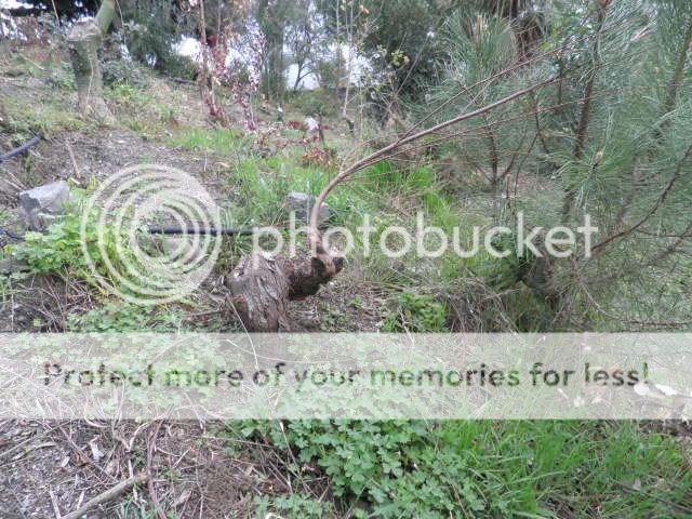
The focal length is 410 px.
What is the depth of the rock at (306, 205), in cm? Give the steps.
Edge pixels: (285, 198), (329, 220)
Actual size ≈ 31.2 cm
Size in the image = √((329 - 285)² + (220 - 198)²) = 49 px
Depth = focal length × actual size / size in the image = 410 × 31.2 / 49 = 261.1 cm
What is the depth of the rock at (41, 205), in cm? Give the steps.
Edge pixels: (21, 208), (70, 192)
Actual size ≈ 25.4 cm
Size in the image = √((70 - 21)² + (208 - 192)²) = 52 px
Depth = focal length × actual size / size in the image = 410 × 25.4 / 52 = 200.3 cm
